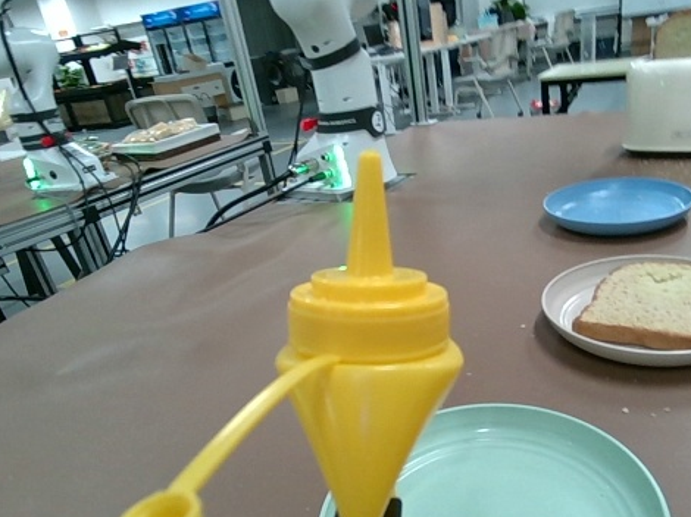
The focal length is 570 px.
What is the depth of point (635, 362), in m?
0.463
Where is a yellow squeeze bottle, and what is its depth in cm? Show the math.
Pixel: (372, 315)
Opposite edges: (303, 426), (451, 387)
Size in the image = √((451 − 303)² + (426 − 387)²) = 153 px
Physical size ≈ 3.5 cm
Distance = focal length × physical size ÷ size in the image = 570 × 3.5 ÷ 153 = 13.0 cm
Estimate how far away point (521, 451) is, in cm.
39.0
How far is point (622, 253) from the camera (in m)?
0.683
